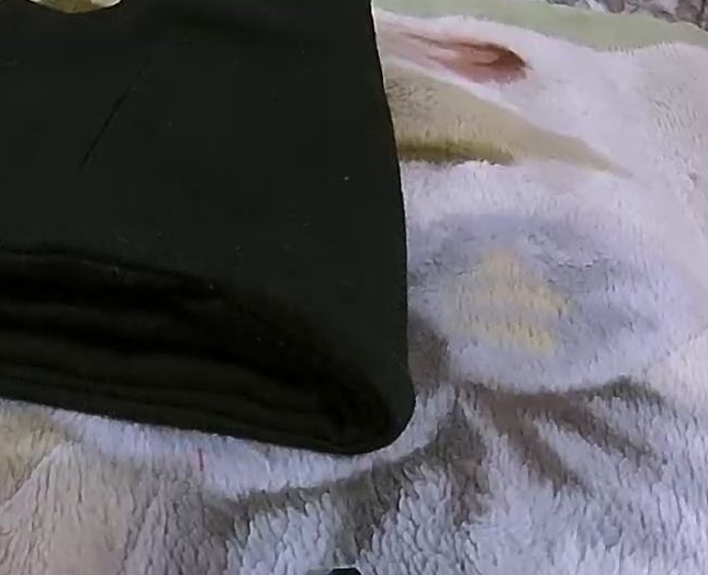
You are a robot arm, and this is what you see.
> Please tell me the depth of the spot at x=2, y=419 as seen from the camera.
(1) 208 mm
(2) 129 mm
2
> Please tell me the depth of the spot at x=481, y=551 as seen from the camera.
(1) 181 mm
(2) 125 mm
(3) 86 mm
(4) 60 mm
2
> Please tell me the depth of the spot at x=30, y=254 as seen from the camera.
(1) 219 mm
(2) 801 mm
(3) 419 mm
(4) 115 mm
4
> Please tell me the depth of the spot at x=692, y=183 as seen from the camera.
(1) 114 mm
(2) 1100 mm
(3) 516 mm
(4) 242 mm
4
